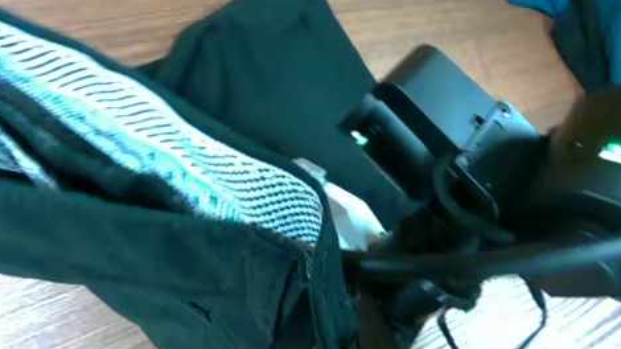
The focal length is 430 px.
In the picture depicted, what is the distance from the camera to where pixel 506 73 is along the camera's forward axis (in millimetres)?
472

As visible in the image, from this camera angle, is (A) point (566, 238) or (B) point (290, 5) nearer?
(A) point (566, 238)

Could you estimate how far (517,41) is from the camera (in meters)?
0.489

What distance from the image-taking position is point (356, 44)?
0.416 metres

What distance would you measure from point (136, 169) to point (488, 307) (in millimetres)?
342

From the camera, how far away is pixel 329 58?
401mm

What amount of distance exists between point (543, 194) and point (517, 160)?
0.048m

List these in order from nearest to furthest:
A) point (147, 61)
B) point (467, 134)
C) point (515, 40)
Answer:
point (467, 134)
point (147, 61)
point (515, 40)

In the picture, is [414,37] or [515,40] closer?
[414,37]

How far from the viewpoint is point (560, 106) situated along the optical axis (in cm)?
48.9

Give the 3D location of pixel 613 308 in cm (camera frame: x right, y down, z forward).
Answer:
(33.0, 14.7, 44.9)

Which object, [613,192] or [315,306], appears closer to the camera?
[315,306]

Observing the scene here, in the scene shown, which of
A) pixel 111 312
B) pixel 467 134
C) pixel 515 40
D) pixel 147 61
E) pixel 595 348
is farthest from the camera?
pixel 515 40

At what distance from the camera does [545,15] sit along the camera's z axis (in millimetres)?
515

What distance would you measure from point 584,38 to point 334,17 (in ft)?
1.089

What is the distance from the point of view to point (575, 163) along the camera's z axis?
0.484ft

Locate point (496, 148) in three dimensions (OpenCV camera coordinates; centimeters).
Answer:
(8.6, -1.2, 19.3)

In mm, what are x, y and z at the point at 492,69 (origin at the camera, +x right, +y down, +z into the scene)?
(206, -119, 466)

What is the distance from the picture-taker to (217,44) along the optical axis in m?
0.367

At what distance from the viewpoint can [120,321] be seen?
0.309 metres

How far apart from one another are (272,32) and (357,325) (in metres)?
0.352

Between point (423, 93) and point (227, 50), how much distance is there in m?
0.227

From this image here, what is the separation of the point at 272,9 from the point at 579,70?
0.388 meters
